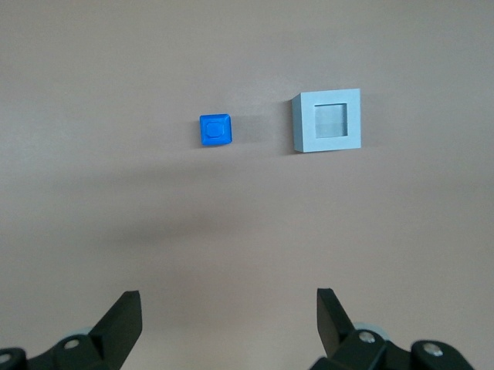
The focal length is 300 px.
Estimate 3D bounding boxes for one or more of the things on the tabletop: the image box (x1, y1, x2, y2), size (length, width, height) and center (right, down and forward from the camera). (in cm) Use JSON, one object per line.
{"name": "blue cube", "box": [292, 89, 361, 153], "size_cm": [9.6, 9.0, 7.9], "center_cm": [12.4, -10.4, 48.9]}

